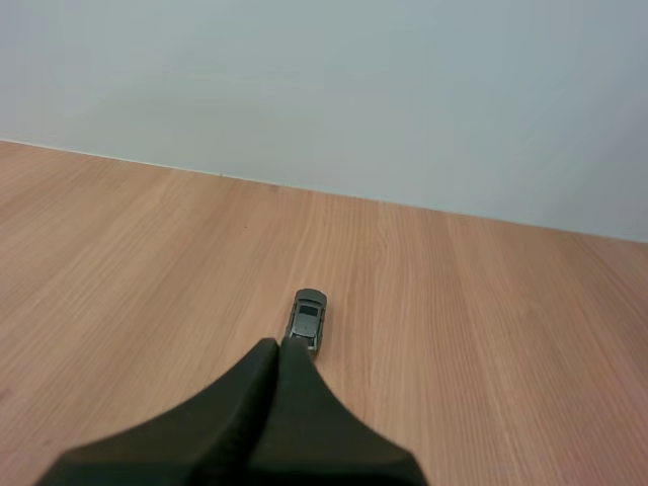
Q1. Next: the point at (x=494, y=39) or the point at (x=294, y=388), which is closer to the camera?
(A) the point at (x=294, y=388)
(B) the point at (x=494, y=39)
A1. A

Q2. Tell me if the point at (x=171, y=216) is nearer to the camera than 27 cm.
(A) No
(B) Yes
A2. A

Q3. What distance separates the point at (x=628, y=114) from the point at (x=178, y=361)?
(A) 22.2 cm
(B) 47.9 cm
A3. B

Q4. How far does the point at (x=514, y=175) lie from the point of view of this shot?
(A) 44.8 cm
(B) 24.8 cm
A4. A

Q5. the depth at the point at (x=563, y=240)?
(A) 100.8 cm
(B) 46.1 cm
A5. B

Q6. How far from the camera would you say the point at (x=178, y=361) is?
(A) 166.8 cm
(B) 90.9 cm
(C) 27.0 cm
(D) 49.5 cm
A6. C

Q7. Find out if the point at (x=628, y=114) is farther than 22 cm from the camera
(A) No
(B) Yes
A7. B

